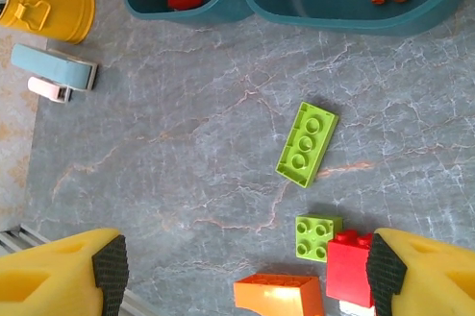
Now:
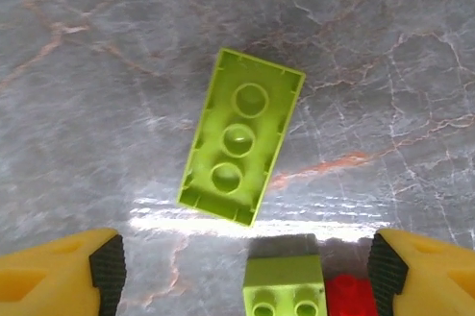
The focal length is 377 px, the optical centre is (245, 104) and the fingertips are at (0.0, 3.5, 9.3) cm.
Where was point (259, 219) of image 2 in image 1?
[314, 191]
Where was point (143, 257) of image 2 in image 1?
[261, 204]
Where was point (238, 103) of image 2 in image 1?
[307, 127]
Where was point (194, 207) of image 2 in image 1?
[282, 173]
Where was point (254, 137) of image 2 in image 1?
[312, 143]
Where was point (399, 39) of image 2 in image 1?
[388, 104]
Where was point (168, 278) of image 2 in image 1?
[270, 217]
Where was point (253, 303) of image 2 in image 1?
[297, 223]
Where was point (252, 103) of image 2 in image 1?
[313, 127]
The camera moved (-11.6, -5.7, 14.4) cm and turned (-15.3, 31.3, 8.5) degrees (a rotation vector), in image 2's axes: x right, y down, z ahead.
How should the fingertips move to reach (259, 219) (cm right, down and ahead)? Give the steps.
Same point in image 1: (314, 191)
Lens distortion: small
Corrected for the turn = (314, 191) rotated by (15.3, -31.3, -8.5) degrees = (106, 93)
Parallax in x = 106 − 259 = -153 px
Pixels from centre = 106 − 245 = -139 px
Depth = (focal length × move right − pixels from centre × move ahead) / parallax = (377 × (-11.6) − (-139) × 14.4) / (-153) = (-4373.2 − (-2001.6)) / (-153) = -2371.6 / (-153) = 15.5 cm
Right of the camera = (x − centre x) × depth / focal length = (259 − 245) × 15.5 / 377 = 0.6 cm
Down from the camera = (y − centre y) × depth / focal length = (219 − 104) × 15.5 / 377 = 4.7 cm
From the fingertips = (right, down, depth) − fingertips = (0.6, 4.7, 15.5) − (0.0, 3.5, 9.3) = (0.6, 1.2, 6.2) cm
Between the fingers? no
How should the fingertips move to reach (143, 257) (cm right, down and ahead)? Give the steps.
Same point in image 1: (261, 204)
Lens distortion: small
Corrected for the turn = (261, 204) rotated by (15.3, -31.3, -8.5) degrees = (49, 118)
Parallax in y = 118 − 257 = -139 px
Pixels from centre = 118 − 104 = 14 px
Depth = (focal length × move down − pixels from centre × move ahead) / parallax = (377 × (-5.7) − 14 × 14.4) / (-139) = (-2148.9 − 201.6) / (-139) = -2350.5 / (-139) = 16.9 cm
Right of the camera = (x − centre x) × depth / focal length = (143 − 245) × 16.9 / 377 = -4.6 cm
Down from the camera = (y − centre y) × depth / focal length = (257 − 104) × 16.9 / 377 = 6.9 cm
From the fingertips = (right, down, depth) − fingertips = (-4.6, 6.9, 16.9) − (0.0, 3.5, 9.3) = (-4.6, 3.4, 7.6) cm
Between the fingers? no
